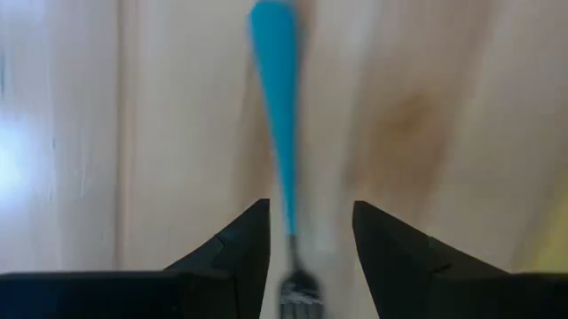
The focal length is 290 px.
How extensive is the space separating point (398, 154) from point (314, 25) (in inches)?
2.49

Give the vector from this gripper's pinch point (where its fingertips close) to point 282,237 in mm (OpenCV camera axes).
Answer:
(-12, 17, 29)

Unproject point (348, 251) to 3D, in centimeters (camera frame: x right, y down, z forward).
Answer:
(3.0, 4.3, 13.7)

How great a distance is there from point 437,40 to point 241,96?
8.0 cm

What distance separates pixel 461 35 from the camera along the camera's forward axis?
108 millimetres

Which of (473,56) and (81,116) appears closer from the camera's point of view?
(473,56)

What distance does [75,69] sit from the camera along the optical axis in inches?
4.93

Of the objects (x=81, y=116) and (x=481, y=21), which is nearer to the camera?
(x=481, y=21)

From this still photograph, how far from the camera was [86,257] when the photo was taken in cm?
15.3

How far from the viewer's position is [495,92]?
4.41 inches

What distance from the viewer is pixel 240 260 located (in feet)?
0.20

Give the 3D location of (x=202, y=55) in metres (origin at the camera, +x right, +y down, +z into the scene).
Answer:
(-0.035, -0.044, 0.119)

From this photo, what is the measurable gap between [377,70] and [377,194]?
0.174 ft

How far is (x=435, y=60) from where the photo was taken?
0.364 feet

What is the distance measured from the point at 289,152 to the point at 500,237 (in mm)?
103

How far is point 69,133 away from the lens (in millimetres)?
134

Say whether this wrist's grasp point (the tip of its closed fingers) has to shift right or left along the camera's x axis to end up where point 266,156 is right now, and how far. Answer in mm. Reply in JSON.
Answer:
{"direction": "left", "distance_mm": 19}

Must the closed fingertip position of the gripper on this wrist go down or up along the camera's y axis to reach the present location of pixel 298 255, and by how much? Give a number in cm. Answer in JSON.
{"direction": "down", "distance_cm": 2.7}

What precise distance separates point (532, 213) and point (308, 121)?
106 mm

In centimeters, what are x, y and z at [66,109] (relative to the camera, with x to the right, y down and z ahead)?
(-10.2, -2.4, 13.1)

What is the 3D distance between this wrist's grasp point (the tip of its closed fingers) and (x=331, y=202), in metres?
0.02

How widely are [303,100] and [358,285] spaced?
9.4 cm

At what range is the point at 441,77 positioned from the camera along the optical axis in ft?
0.37

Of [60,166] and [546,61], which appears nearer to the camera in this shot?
[546,61]

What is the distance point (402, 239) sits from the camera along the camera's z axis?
73 mm
